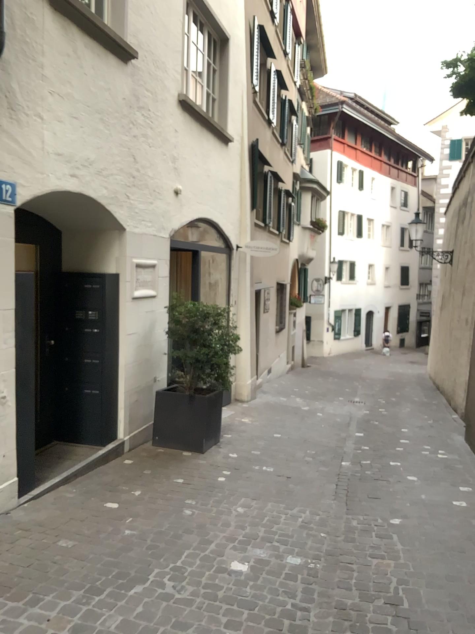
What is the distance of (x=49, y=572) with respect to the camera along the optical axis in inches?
115

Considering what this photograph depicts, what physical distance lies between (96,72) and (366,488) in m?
4.34

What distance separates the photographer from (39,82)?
387 cm

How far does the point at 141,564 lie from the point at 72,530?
0.66 meters

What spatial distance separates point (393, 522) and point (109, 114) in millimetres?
4216

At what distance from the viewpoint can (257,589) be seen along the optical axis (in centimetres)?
294

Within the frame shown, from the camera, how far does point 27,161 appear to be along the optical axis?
378 centimetres

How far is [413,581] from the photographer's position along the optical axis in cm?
308

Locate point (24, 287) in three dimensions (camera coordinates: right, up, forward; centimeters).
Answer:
(-157, 20, 389)

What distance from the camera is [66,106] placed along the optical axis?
4215mm

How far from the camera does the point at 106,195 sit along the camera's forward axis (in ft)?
16.0

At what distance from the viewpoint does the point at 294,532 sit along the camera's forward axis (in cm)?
371

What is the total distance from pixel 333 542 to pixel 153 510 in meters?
1.32

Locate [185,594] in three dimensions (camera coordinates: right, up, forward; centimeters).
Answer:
(-28, -149, 282)

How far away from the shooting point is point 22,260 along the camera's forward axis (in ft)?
12.7

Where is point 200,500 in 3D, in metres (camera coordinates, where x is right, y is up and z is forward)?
(-0.30, -1.46, 4.18)
